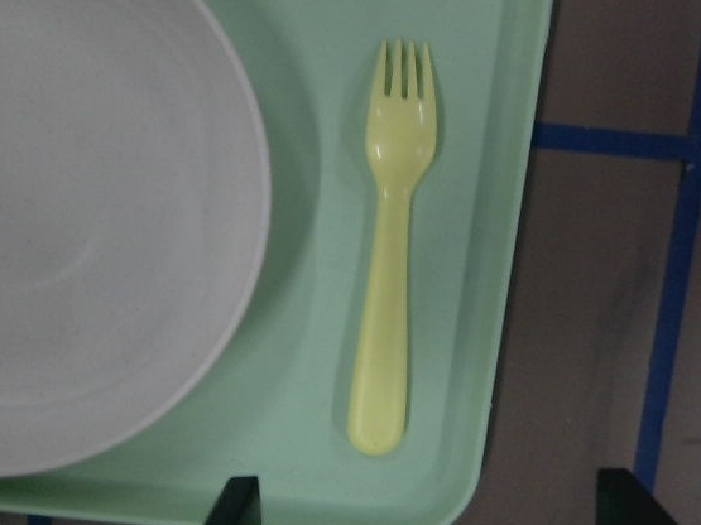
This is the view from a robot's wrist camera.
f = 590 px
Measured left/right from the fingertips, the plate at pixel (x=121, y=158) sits 10.8 centimeters left.
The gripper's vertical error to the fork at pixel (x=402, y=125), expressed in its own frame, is 10.8 centimeters up.
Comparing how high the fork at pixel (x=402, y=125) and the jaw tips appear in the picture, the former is higher.
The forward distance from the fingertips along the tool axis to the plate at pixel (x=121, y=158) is 6.4 centimeters.
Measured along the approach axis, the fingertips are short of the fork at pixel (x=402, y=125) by 6.6 centimeters.
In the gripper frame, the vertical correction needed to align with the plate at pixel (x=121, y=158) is 9.6 centimeters up.
